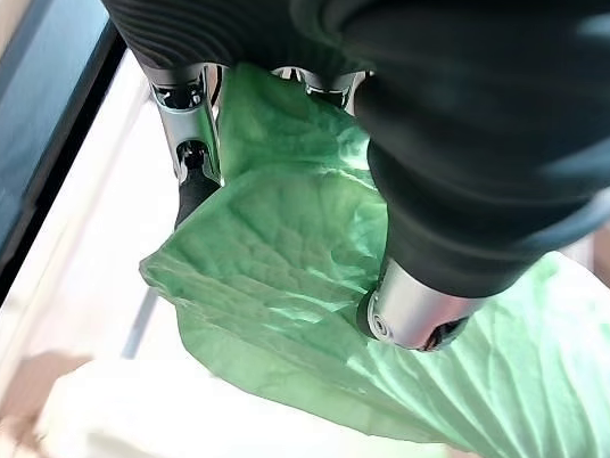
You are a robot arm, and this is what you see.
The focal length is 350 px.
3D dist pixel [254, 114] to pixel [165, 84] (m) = 0.03
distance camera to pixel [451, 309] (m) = 0.08
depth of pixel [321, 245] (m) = 0.10
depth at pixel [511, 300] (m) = 0.11
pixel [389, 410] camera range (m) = 0.12
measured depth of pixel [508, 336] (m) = 0.11
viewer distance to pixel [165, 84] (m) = 0.11
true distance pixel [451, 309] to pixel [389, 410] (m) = 0.06
